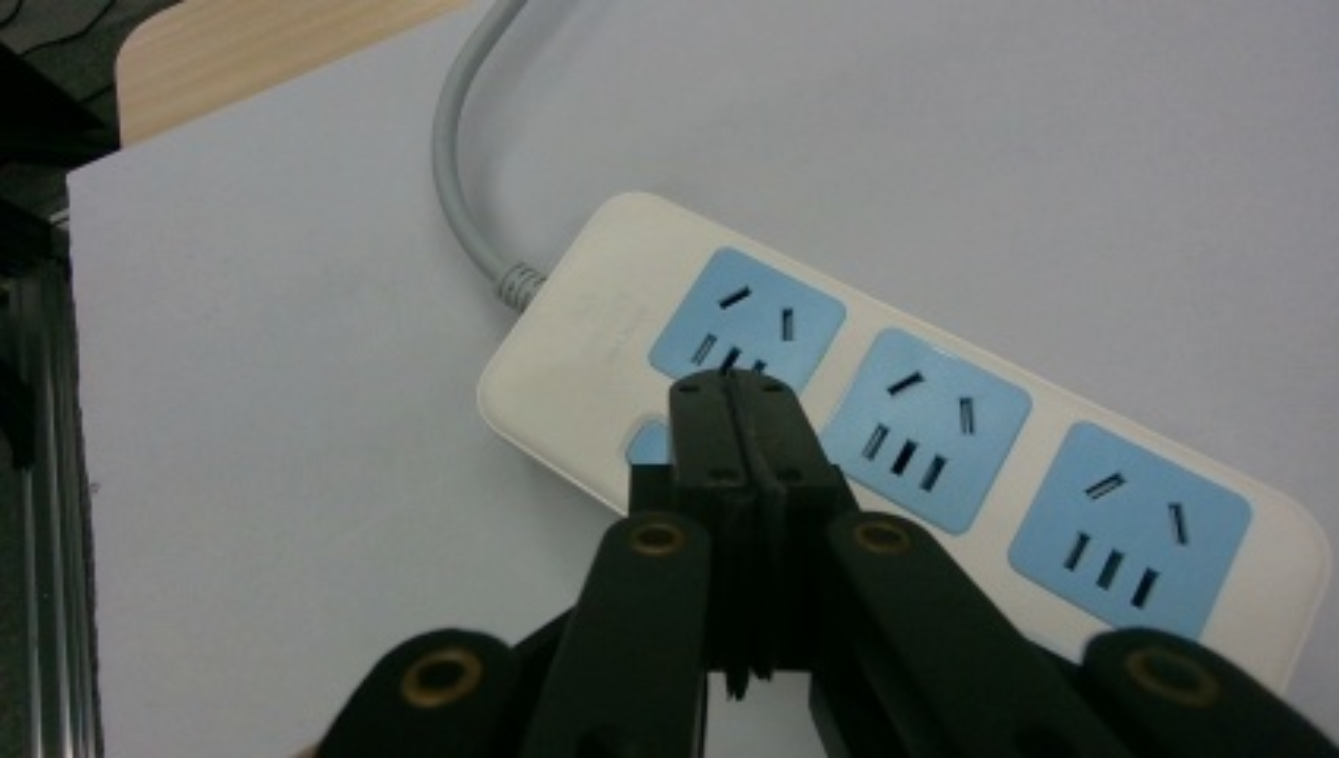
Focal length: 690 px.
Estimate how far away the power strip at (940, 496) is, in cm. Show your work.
True span: about 16.4 cm
Edges: (535, 304), (1293, 665)
Apparent span = sqrt((1293 - 535)^2 + (665 - 304)^2) = 840 px
Depth = focal length * true span / apparent span = 690 * 16.4 / 840 = 13.5 cm
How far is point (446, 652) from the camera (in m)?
0.059
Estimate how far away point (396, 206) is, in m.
0.219
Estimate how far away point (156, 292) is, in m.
0.223
